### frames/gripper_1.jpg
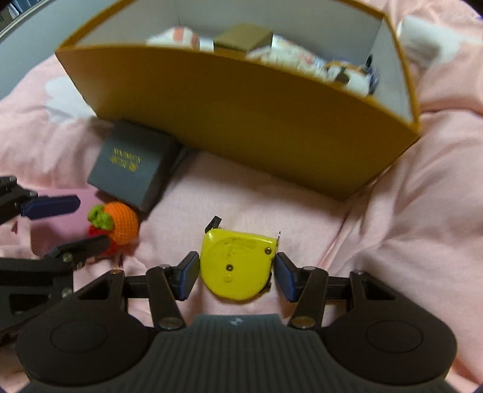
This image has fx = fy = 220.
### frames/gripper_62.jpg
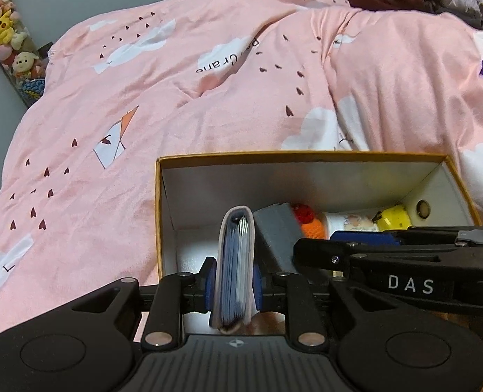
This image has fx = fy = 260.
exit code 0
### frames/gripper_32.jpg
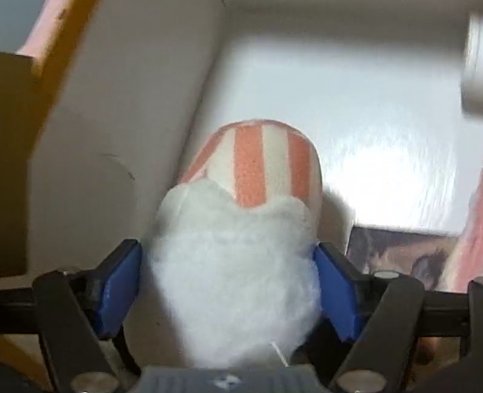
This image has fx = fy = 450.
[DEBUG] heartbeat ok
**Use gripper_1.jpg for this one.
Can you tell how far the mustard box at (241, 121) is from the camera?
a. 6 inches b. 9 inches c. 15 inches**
a

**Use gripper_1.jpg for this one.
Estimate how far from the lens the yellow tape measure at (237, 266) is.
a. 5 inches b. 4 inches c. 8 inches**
a

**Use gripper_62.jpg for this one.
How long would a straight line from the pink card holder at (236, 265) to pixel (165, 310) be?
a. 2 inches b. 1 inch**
a

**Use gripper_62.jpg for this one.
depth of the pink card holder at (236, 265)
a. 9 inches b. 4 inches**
b

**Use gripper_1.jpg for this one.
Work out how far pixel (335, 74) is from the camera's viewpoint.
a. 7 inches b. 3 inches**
a

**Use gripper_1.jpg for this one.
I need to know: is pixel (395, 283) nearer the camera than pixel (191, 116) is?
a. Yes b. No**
a

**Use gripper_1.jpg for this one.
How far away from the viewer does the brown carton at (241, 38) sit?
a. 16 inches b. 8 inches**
b

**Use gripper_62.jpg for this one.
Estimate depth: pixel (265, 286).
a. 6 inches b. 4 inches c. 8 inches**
b

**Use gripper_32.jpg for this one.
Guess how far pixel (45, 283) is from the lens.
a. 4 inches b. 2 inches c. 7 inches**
a

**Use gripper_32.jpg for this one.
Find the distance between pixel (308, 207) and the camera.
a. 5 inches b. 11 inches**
a

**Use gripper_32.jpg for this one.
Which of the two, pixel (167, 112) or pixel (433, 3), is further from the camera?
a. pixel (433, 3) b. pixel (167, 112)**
b

